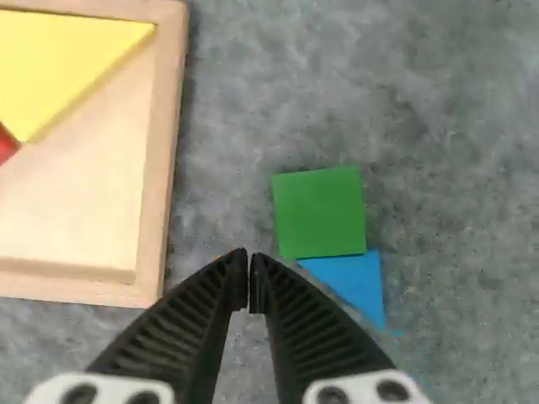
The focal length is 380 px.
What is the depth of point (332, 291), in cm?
16.8
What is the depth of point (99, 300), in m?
0.15
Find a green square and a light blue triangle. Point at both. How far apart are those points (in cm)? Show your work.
Green square: at (320, 211), depth ≈ 15.5 cm
Light blue triangle: at (354, 282), depth ≈ 15.8 cm
Gap across the image ≈ 3.3 cm
Depth gap = 15.8 − 15.5 = 0.3 cm
Total distance = √(gap across the image² + depth gap²) = √(3.3² + 0.3²) = 3.3 cm
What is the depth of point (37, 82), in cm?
14.9
